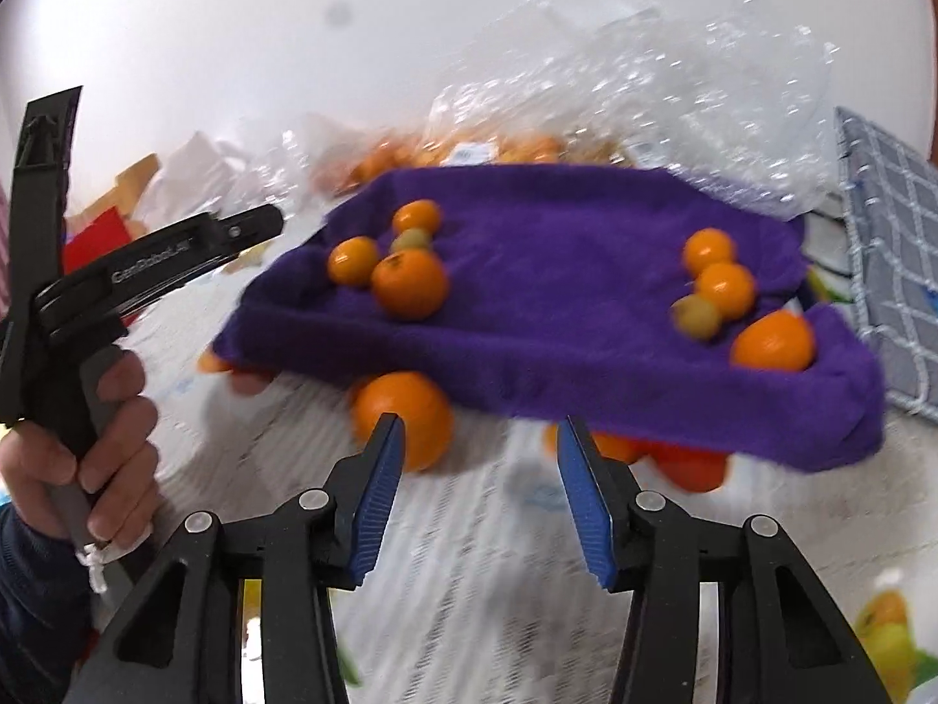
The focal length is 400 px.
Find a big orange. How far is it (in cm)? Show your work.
Location: (412, 397)
Endpoints: (358, 391), (449, 443)
Apparent size = sqrt((449 - 358)^2 + (443 - 391)^2) = 105 px
Actual size: about 4.1 cm
Depth = focal length * actual size / apparent size = 400 * 4.1 / 105 = 15.6 cm
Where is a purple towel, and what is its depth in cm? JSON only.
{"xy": [563, 260], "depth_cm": 25.4}
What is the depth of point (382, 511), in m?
0.086
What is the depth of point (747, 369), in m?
0.124
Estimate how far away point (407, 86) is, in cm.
46.0
